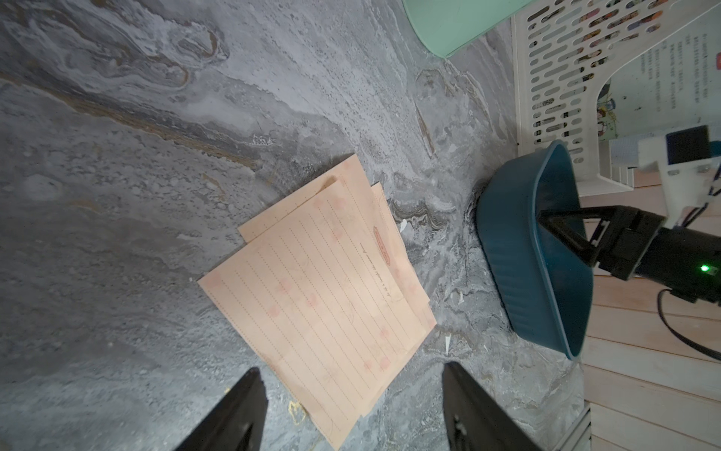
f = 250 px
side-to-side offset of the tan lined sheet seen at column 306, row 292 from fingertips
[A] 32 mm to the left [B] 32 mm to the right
[A]
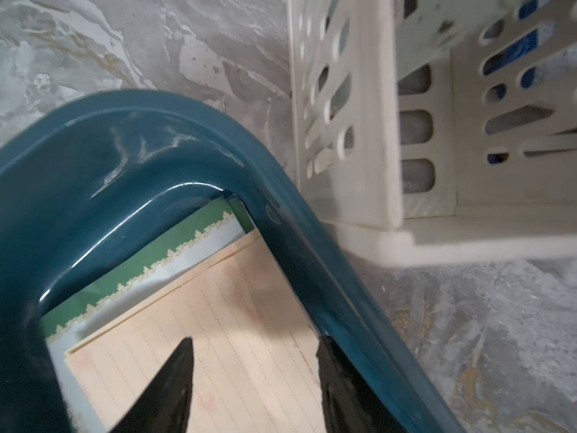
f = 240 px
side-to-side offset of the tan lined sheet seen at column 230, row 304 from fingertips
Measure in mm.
15 mm to the left.
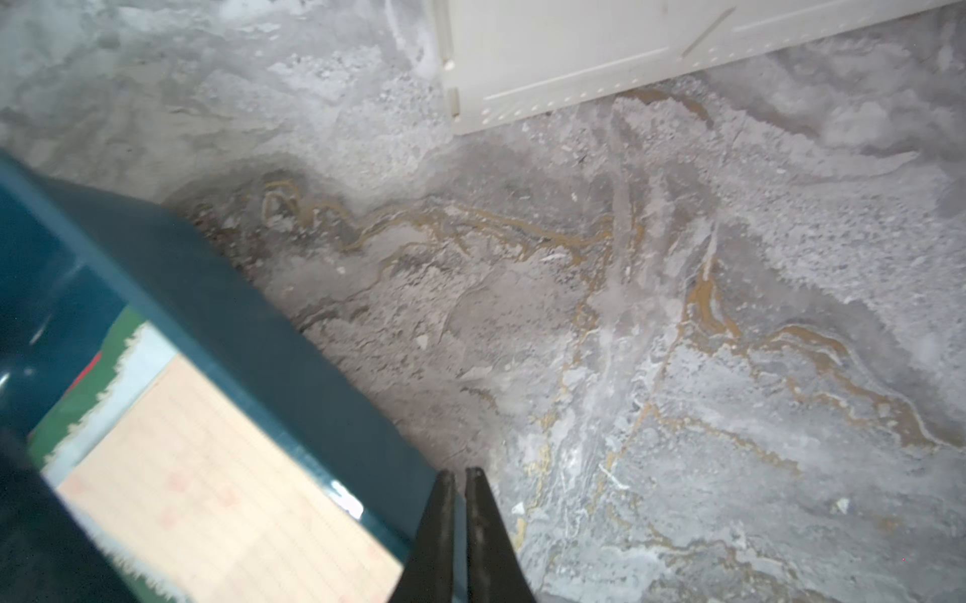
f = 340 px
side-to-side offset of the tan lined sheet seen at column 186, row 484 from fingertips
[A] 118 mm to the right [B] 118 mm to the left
[B]
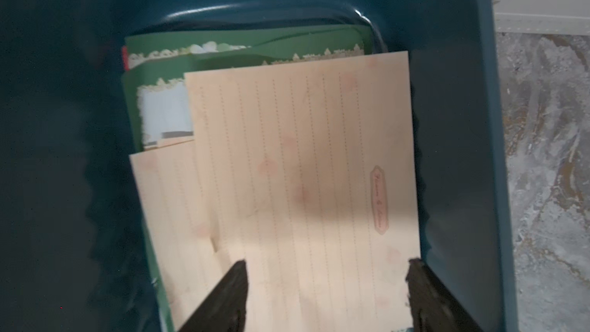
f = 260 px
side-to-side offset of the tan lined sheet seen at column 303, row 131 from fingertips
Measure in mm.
14 mm to the left.
